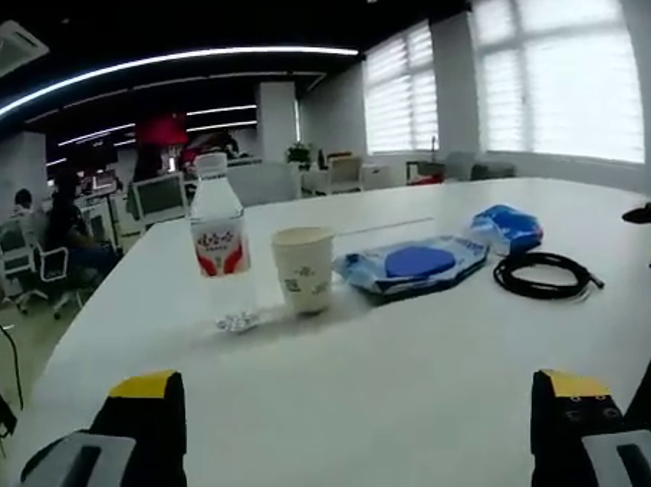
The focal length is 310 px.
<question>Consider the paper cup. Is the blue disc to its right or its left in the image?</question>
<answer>right</answer>
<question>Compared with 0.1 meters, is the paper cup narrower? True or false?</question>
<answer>True</answer>
